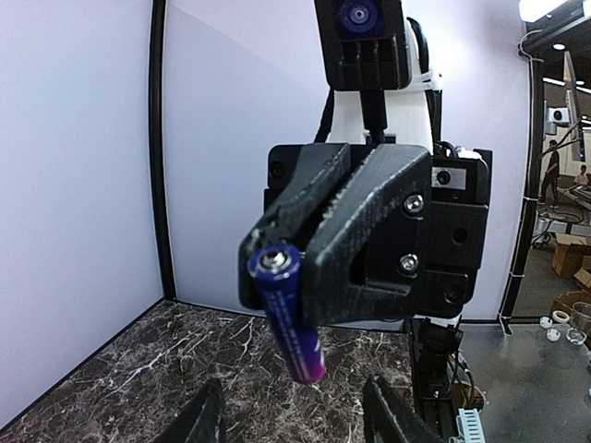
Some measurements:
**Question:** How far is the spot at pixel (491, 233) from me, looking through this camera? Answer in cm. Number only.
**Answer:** 69.2

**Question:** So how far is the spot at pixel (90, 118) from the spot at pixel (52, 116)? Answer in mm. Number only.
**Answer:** 115

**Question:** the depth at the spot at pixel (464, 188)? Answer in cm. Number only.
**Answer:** 11.9

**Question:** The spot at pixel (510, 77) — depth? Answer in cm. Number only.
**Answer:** 57.8

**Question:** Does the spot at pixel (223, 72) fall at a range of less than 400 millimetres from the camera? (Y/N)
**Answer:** N

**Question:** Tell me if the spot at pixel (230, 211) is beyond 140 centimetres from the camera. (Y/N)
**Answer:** N

